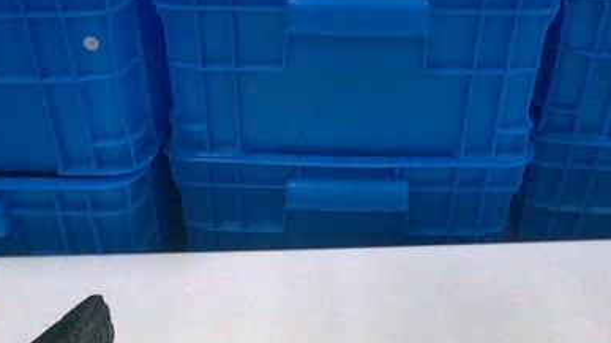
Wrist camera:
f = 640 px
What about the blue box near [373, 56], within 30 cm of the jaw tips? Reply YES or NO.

NO.

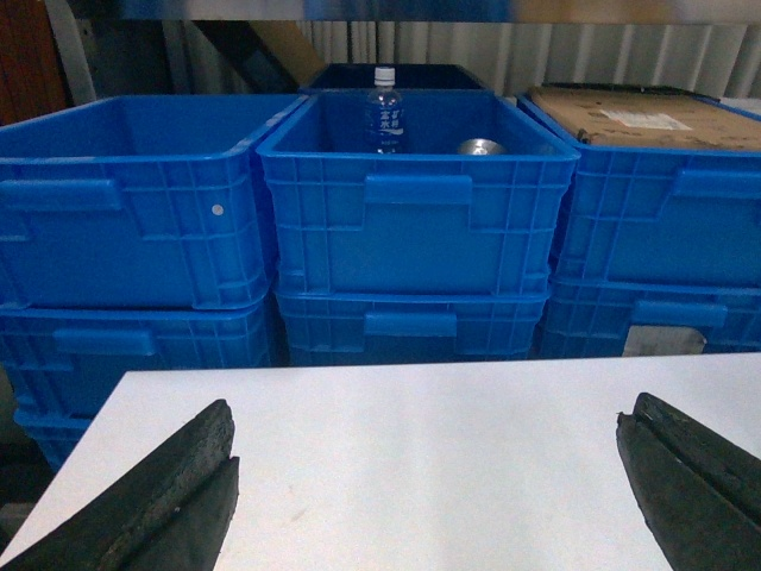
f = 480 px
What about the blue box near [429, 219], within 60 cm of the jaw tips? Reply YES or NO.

YES.

